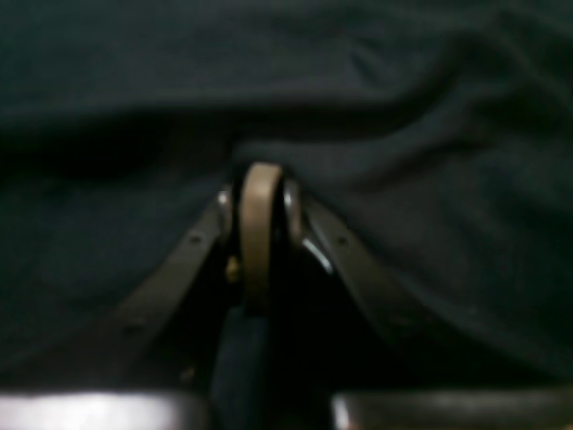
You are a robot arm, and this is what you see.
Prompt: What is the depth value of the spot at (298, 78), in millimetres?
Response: 152

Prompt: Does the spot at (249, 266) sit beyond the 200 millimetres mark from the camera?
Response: no

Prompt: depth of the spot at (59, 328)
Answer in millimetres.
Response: 126

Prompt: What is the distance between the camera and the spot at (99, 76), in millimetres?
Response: 162

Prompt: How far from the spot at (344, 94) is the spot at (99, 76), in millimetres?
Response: 123

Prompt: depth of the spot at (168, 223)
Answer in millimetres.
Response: 139

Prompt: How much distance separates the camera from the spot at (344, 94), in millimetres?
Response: 144

